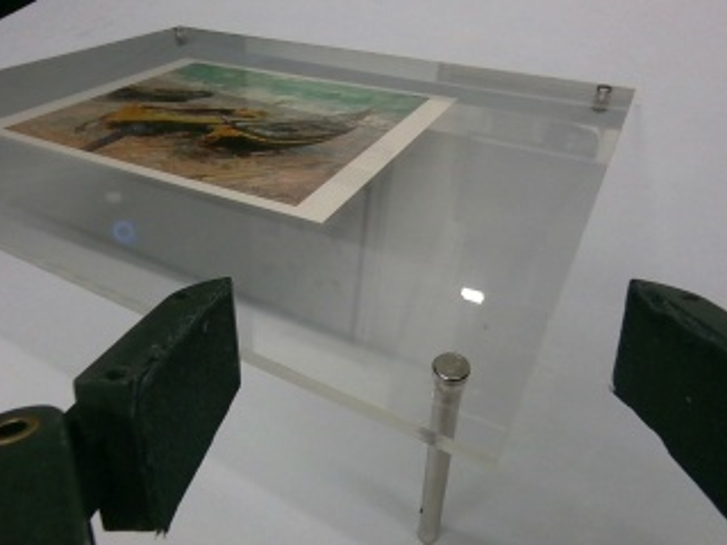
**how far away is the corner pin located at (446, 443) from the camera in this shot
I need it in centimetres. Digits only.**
9.8

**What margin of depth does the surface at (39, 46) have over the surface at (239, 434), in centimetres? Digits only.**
25.0

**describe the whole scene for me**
A clear acrylic panel with metal pins at its corners sits on a white surface, with a white-bordered print of boats on a beach on it. Two dark gripper fingers come in from the left and right, open around the nearest pin.

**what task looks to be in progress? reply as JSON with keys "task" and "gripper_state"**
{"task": "assembling or taking apart a clear picture frame, probably handling a corner pin", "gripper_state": "open"}

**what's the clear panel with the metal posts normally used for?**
It's normally used to hold and display a picture or print, usually mounted on a wall.

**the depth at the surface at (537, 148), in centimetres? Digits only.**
20.9

